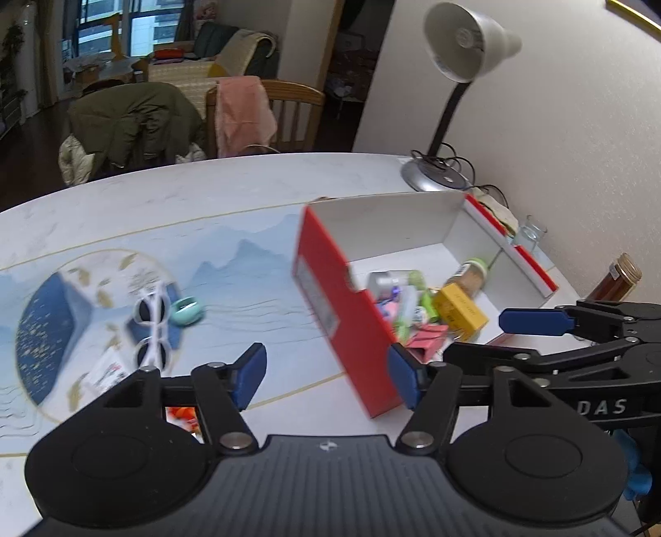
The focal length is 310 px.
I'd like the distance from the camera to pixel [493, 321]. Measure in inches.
16.4 in

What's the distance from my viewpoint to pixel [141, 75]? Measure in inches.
95.0 in

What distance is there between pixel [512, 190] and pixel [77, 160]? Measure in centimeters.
145.5 cm

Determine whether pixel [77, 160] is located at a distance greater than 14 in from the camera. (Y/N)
Y

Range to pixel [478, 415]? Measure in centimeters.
30.7 cm

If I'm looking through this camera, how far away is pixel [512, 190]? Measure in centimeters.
70.2 cm

